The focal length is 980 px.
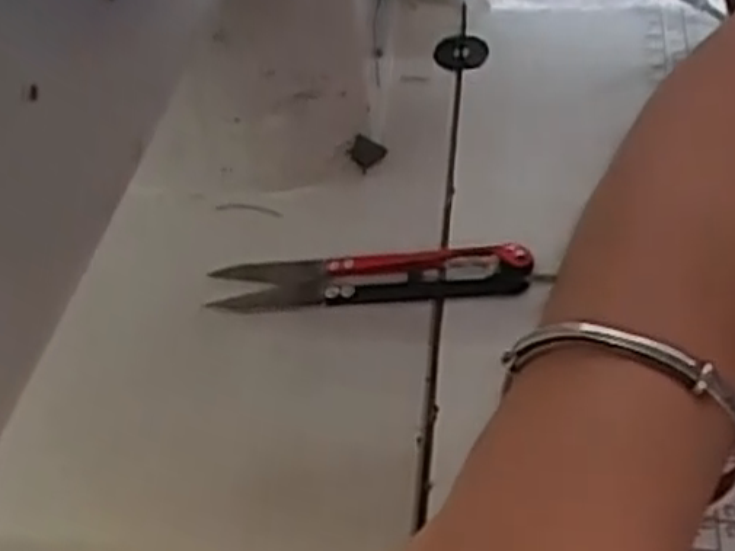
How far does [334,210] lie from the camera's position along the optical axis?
366 mm

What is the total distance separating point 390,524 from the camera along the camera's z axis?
0.910ft

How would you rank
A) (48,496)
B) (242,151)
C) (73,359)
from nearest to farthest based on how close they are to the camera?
(48,496), (73,359), (242,151)

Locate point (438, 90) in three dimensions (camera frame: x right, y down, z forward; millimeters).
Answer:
(30, -77, 406)

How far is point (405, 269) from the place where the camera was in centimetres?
32.9

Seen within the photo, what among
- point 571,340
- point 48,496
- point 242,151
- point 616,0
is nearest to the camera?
point 571,340

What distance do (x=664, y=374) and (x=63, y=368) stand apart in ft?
0.613

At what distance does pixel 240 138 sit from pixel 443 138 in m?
0.089

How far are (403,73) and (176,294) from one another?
0.143 meters

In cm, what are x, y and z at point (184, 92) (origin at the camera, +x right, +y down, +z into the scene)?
(-6.2, -6.2, 32.9)

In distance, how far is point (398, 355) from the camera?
0.316 meters

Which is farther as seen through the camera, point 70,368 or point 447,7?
point 447,7

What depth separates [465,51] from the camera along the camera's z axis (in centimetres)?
41.3

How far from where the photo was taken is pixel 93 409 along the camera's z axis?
30.9cm

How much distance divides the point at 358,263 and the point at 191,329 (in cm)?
6.0

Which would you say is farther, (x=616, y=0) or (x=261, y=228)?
(x=616, y=0)

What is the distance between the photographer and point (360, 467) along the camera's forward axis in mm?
290

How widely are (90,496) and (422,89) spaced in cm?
21.1

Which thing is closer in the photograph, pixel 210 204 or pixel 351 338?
pixel 351 338

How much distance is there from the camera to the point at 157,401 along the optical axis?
312 millimetres

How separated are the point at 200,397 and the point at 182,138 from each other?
92 millimetres

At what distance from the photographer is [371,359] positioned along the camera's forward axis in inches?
12.40

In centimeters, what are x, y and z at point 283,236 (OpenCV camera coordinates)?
(-3.1, -1.5, 36.1)
